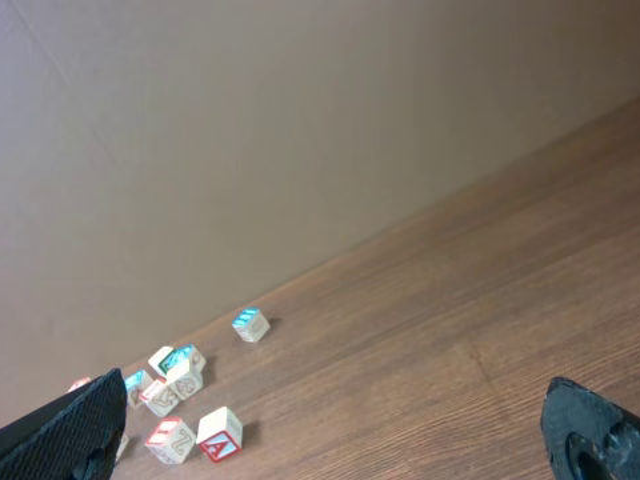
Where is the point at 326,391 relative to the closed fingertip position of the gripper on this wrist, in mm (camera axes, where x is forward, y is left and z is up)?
(302, -3, -104)

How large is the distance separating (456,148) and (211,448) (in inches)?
18.50

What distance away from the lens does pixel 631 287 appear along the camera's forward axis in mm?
317

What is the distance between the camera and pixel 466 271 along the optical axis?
1.447ft

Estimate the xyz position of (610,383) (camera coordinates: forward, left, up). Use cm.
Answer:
(26.4, -18.3, -9.0)

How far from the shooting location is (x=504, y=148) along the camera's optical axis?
595 mm

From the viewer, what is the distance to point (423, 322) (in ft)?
1.345

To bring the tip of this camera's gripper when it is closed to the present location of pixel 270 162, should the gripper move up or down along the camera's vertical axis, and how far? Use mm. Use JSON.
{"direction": "up", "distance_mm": 140}

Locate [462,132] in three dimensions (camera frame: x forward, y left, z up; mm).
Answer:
(584, -195, 147)

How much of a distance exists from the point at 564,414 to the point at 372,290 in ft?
1.381

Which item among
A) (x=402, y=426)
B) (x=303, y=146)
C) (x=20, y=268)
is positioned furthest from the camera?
(x=20, y=268)

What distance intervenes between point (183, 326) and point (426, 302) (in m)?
0.405

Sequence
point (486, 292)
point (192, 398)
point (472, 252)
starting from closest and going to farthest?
point (486, 292), point (472, 252), point (192, 398)

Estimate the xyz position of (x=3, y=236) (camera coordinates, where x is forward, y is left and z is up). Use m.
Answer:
(0.605, 0.436, 0.005)

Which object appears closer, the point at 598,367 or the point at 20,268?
the point at 598,367

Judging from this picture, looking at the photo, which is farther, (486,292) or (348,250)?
(348,250)

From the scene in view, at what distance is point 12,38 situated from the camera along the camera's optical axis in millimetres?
515

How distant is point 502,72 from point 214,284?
0.498m

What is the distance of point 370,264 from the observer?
0.563 meters

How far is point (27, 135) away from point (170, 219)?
0.200 meters

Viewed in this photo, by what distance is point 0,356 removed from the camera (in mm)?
679

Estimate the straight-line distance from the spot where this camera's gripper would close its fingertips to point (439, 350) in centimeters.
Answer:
29.5

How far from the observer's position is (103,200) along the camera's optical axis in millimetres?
594

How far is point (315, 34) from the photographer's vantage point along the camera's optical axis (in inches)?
20.86

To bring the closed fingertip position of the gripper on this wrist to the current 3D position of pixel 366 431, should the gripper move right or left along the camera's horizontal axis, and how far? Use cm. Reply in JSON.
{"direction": "right", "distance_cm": 3.3}

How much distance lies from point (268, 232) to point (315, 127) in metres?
0.163

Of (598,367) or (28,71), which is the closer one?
(598,367)
